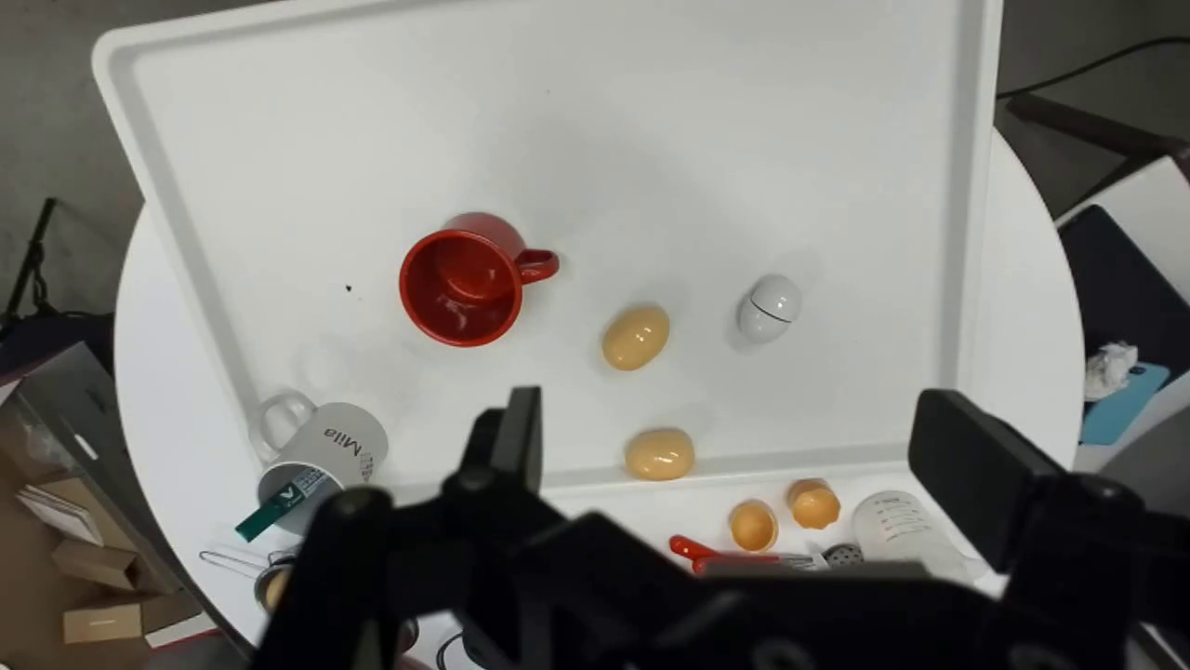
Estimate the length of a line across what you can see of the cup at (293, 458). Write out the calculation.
Real size ≈ 10.9 cm
Endpoints: (257, 487), (359, 408)
Apparent size = √((359 − 257)² + (487 − 408)²) = 129 px
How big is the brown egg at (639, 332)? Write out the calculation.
Real size ≈ 6.3 cm
Endpoints: (609, 363), (663, 309)
Apparent size = √((663 − 609)² + (363 − 309)²) = 76 px
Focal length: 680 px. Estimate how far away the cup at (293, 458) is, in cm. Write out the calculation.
Depth = focal length × real size / apparent size = 680 × 10.9 / 129 = 57.5 cm
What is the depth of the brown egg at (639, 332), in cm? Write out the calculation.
Depth = focal length × real size / apparent size = 680 × 6.3 / 76 = 56.4 cm
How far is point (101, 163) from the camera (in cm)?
137.7
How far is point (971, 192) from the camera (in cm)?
51.2
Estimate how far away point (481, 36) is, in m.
0.51
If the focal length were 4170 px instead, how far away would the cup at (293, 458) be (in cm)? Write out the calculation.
Depth = focal length × real size / apparent size = 4170 × 10.9 / 129 = 352.3 cm
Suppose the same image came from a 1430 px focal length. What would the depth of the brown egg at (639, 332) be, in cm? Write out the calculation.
Depth = focal length × real size / apparent size = 1430 × 6.3 / 76 = 118.5 cm
